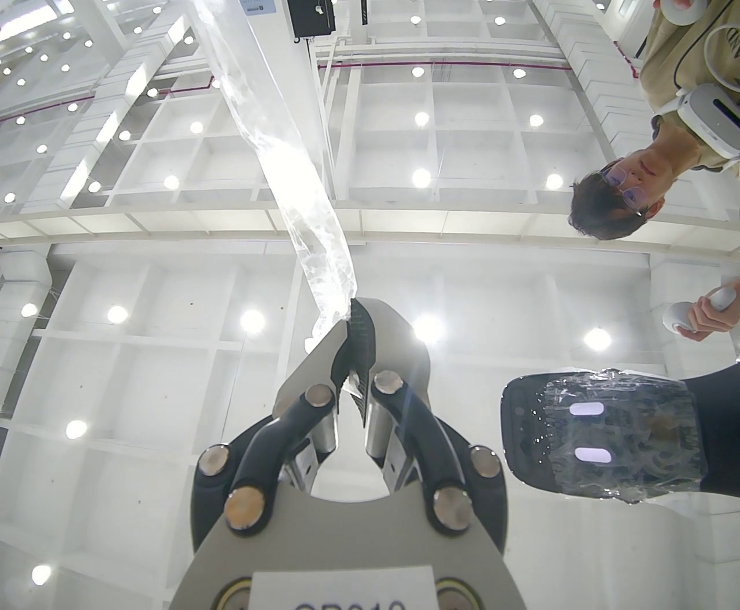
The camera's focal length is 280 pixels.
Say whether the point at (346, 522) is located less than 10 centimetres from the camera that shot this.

yes

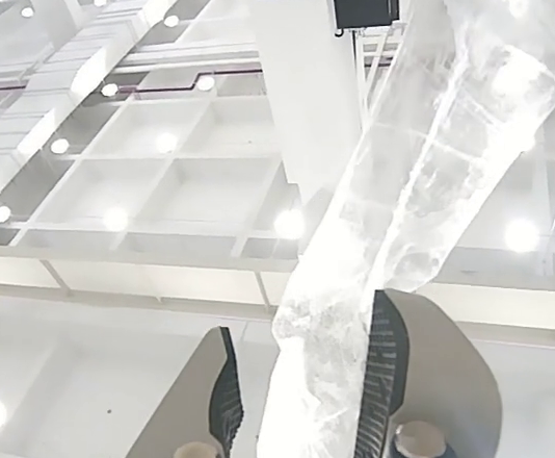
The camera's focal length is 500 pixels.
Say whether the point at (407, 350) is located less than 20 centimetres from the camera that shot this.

yes

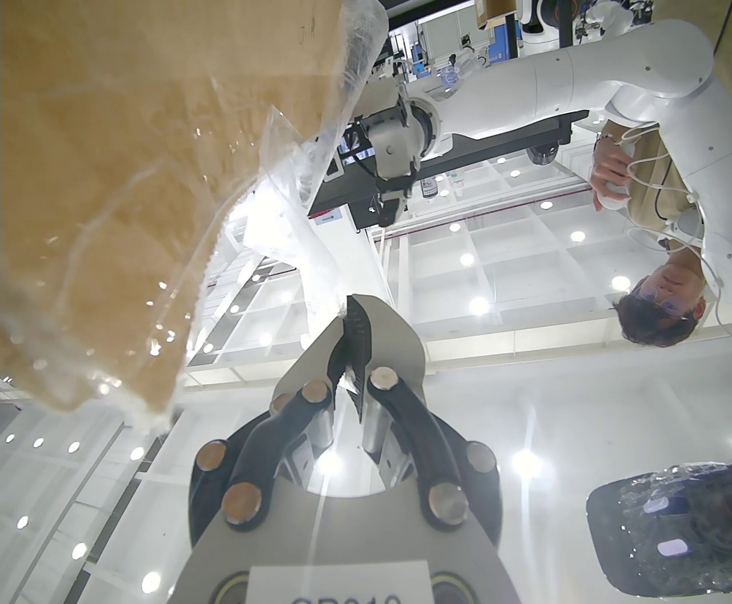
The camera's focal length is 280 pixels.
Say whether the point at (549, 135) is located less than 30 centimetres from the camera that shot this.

no

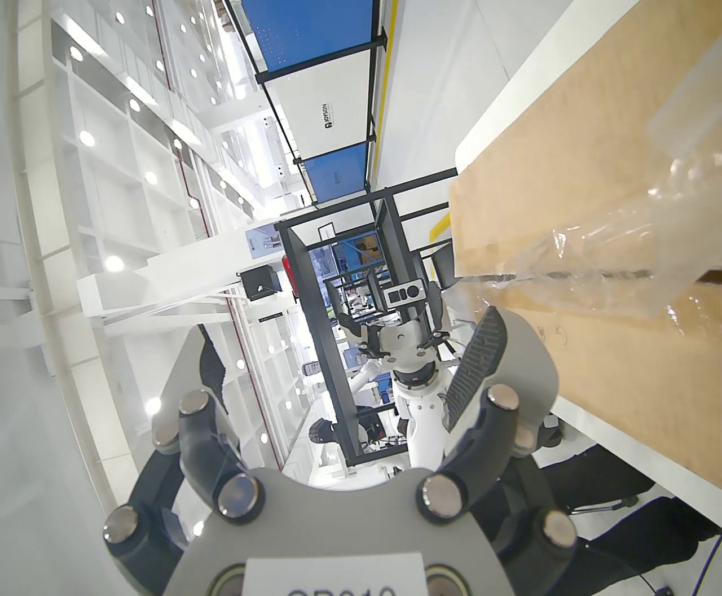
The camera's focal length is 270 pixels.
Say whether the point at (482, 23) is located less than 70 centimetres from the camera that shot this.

no

